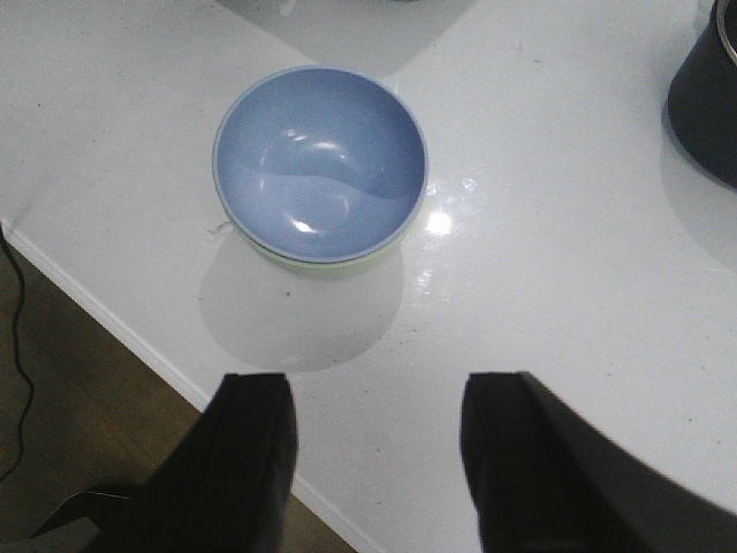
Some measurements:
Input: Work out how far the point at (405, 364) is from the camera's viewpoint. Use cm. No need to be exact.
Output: The camera is 37 centimetres from the point at (405, 364).
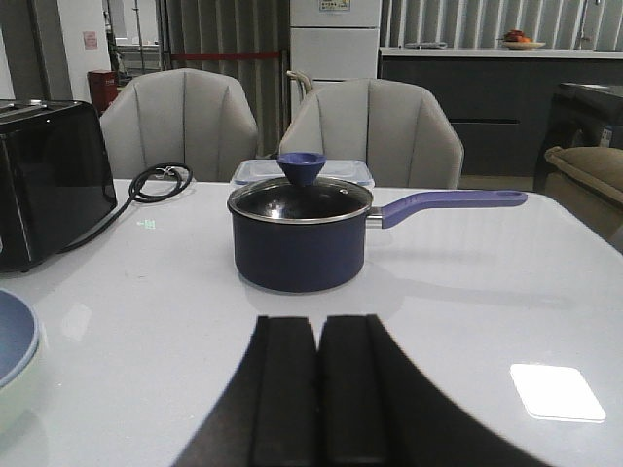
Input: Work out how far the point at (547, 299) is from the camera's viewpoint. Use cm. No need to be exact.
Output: The camera is 54 centimetres from the point at (547, 299).
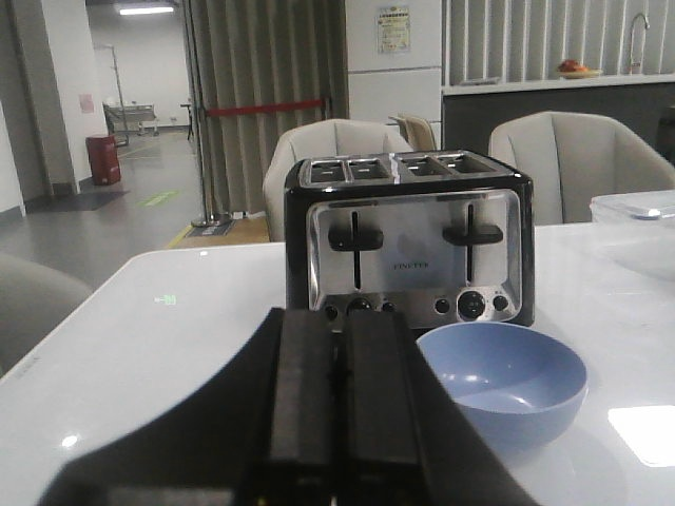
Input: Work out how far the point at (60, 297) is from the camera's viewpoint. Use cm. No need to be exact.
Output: The camera is 72 centimetres from the point at (60, 297).
